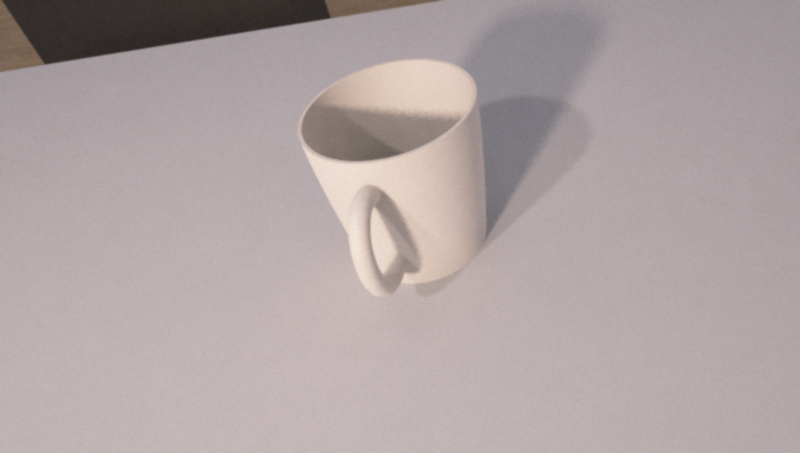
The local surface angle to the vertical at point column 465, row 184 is 5 degrees.
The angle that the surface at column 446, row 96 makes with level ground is 87 degrees.
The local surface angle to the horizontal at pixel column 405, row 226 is 85 degrees.
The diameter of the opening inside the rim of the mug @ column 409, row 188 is 8.5 centimeters.
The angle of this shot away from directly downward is 49 degrees.
